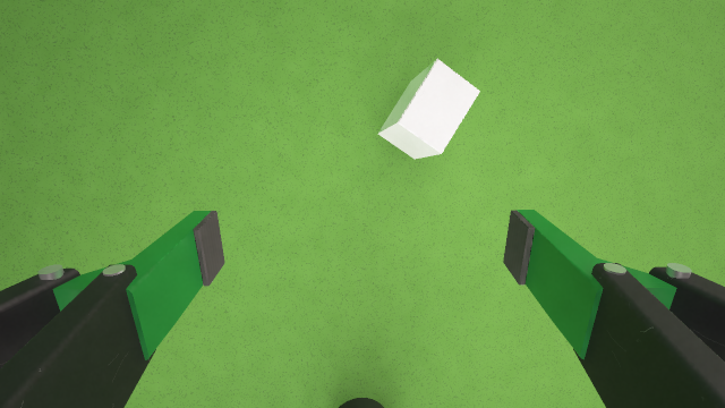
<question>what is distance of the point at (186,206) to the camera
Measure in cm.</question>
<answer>25.1 centimeters.</answer>
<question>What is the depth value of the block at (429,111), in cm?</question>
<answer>22.5 centimeters.</answer>
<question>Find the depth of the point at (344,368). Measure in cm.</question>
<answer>27.9 centimeters.</answer>
